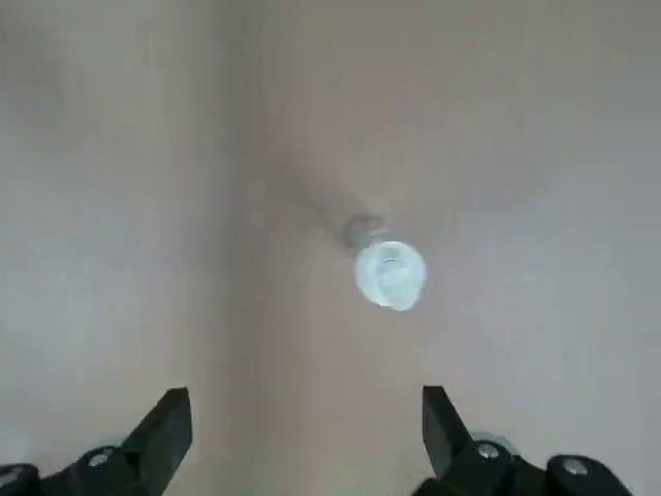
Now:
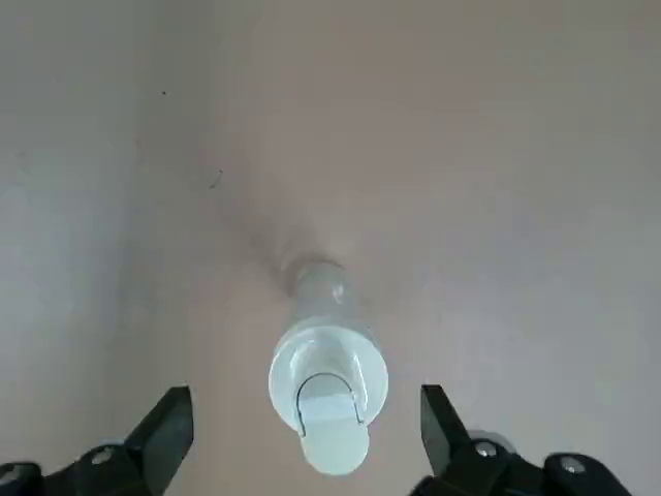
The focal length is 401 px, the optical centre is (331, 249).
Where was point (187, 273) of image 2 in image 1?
[271, 244]
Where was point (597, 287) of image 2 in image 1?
[575, 208]
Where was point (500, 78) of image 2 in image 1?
[476, 63]
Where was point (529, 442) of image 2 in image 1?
[539, 333]
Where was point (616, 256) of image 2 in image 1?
[586, 182]
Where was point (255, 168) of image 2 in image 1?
[307, 162]
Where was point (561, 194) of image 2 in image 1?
[536, 142]
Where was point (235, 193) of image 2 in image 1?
[296, 182]
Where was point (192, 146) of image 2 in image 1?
[261, 153]
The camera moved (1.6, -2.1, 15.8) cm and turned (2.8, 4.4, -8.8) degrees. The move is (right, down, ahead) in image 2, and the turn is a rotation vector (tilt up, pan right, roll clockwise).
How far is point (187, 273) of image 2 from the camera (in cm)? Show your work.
Match in image 1: (271, 244)
Lens distortion: small
With the camera's turn undone = (271, 244) rotated by (-2.8, -4.4, 8.8) degrees = (239, 252)
Parallax in x = 239 - 187 = 52 px
Pixels from centre = 239 - 331 = -92 px
Depth = (focal length * move right - pixels from centre * move ahead) / parallax = (401 * 1.6 - (-92) * 15.8) / 52 = (641.6 - (-1453.6)) / 52 = 2095.2 / 52 = 40.3 cm
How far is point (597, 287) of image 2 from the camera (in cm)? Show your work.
Match in image 1: (575, 208)
Lens distortion: small
With the camera's turn undone = (575, 208) rotated by (-2.8, -4.4, 8.8) degrees = (536, 263)
Parallax in x = 536 - 597 = -61 px
Pixels from centre = 536 - 331 = 205 px
Depth = (focal length * move right - pixels from centre * move ahead) / parallax = (401 * 1.6 - 205 * 15.8) / (-61) = (641.6 - 3239) / (-61) = -2597.4 / (-61) = 42.6 cm
